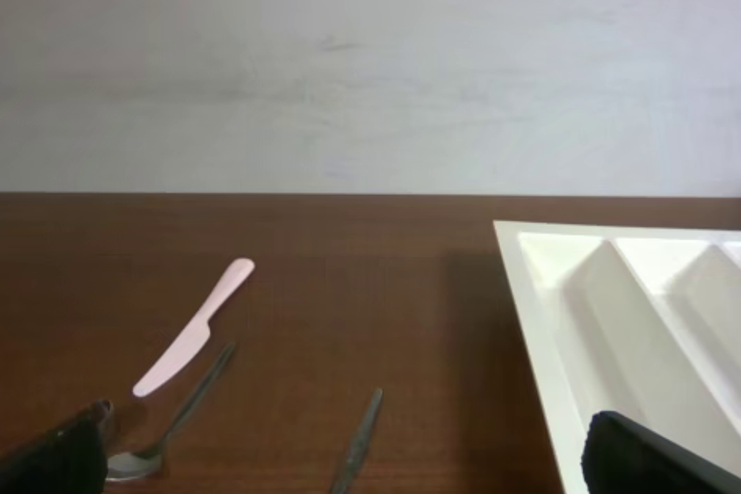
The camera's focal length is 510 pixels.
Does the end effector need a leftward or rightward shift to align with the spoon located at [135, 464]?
I'm going with left.
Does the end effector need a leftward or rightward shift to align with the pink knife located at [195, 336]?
I'm going with left.
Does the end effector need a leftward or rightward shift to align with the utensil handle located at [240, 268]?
I'm going with left.
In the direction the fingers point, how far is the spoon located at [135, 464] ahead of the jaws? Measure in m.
Still 0.13 m.
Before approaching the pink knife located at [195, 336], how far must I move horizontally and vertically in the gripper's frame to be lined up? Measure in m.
Aligning the claw with the pink knife located at [195, 336] in the gripper's own frame takes 0.11 m to the left and 0.15 m down.
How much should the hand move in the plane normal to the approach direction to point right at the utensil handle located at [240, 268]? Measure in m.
You'd move 0.10 m to the left and 0.14 m down.
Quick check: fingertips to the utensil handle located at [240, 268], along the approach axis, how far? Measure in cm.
Approx. 34 cm.
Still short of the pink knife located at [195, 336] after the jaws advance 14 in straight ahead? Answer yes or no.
no
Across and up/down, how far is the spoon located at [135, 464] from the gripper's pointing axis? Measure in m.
Aligning the claw with the spoon located at [135, 464] in the gripper's frame takes 0.12 m to the left and 0.15 m down.
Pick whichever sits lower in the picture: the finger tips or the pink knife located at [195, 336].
In the picture, the finger tips appear lower than the pink knife located at [195, 336].
